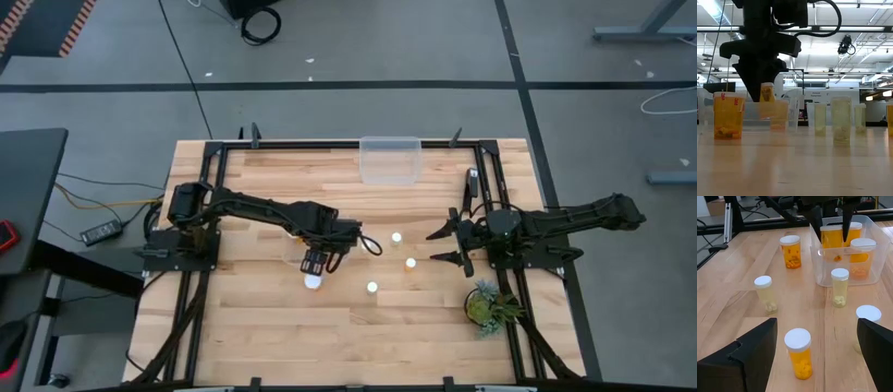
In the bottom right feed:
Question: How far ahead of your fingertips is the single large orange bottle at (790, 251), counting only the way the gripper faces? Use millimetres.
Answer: 299 mm

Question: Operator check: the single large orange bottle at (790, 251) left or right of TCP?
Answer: left

